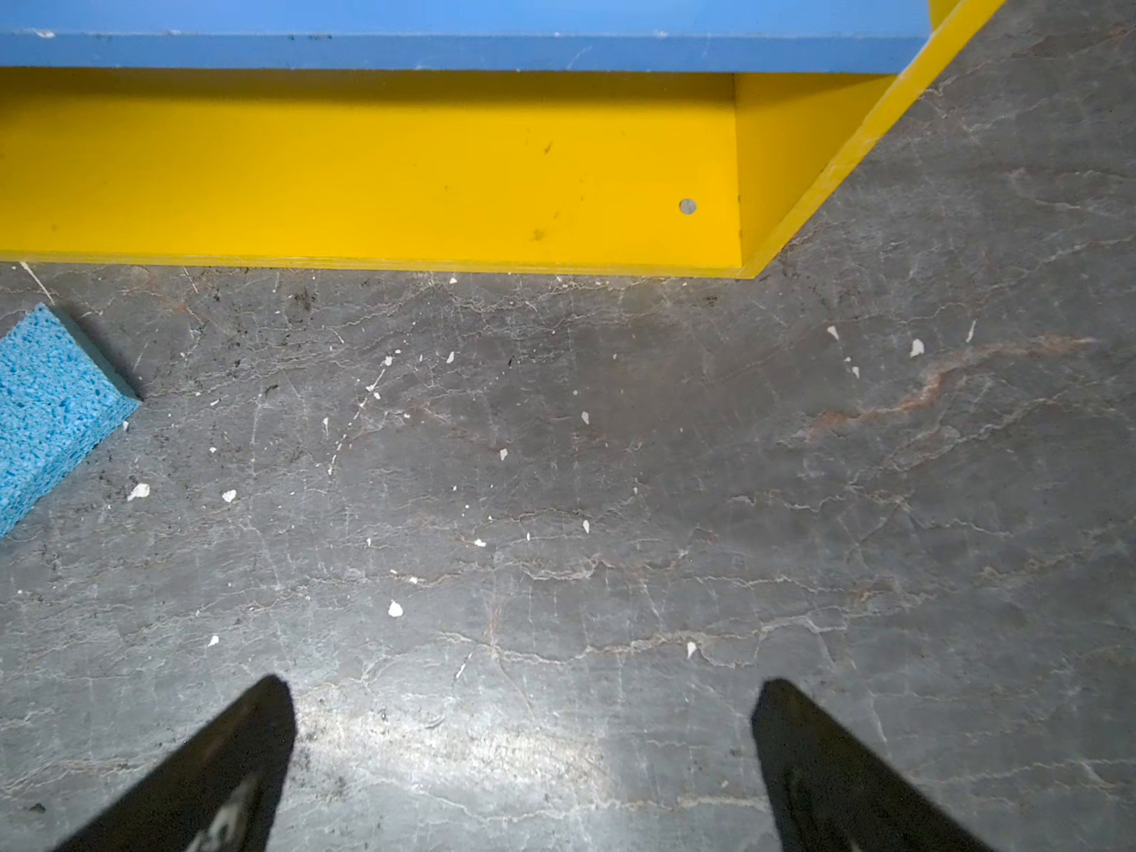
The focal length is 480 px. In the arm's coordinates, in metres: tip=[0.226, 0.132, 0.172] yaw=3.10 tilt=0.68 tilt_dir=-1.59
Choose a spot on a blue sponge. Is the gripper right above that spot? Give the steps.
Blue sponge: at (20, 418)
Spot straight below the gripper: (541, 597)
Gap right in the image ≈ -0.284 m
Gap up in the image ≈ 0.086 m
Image right, in the arm's axes = (cos(yaw), sin(yaw)) = (cos(3.10), sin(3.10)) = (-0.999, 0.042)
Image up, in the arm's axes = (-sin(yaw), cos(yaw)) = (-0.042, -0.999)
Move = gap right · image right + gap up · image up = -0.284 · (-0.999, 0.042) + 0.086 · (-0.042, -0.999) = (0.280, -0.098) m
Goal = tip + move = (0.226, 0.132) + (0.280, -0.098) = (0.506, 0.034) m
Length of the move = √(0.280² + (-0.098)²) = 0.297 m
Lined up (within 0.02 m)? 0.297 ≥ 0.02, so no
